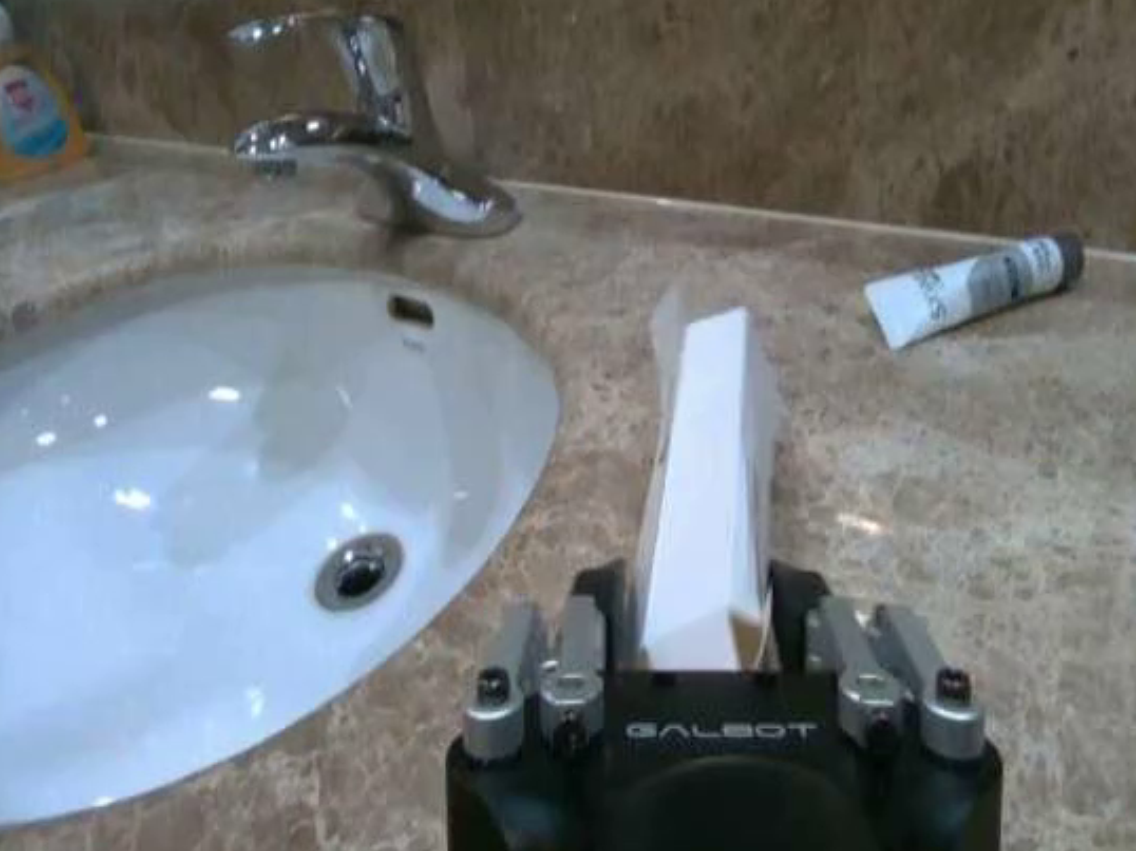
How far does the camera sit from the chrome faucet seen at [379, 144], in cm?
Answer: about 46.8 cm
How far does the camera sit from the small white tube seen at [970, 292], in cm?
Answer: about 34.9 cm
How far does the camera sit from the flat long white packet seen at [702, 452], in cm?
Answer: about 23.5 cm
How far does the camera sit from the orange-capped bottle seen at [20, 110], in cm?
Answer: about 72.2 cm
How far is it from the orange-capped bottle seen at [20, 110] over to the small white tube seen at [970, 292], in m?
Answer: about 0.929 m
